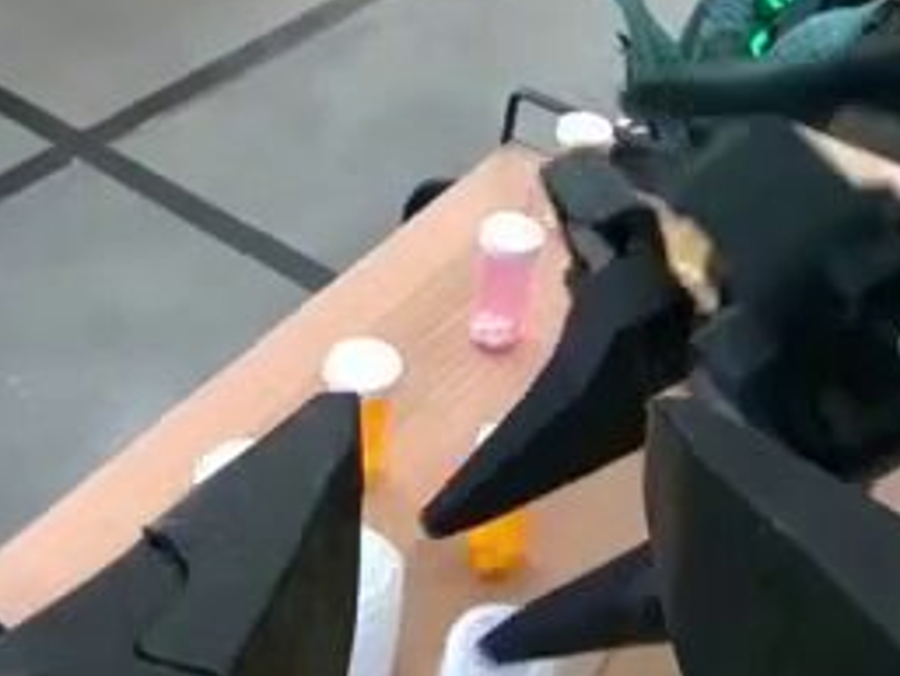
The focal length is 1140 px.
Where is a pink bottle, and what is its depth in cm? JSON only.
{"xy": [509, 239], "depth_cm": 48.4}
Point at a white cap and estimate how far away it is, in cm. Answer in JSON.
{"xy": [362, 366], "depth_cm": 41.6}
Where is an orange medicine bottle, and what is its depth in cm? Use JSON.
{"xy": [502, 558], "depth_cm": 42.2}
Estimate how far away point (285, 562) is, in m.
0.07
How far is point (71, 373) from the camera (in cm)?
182.1
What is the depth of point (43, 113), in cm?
238.8
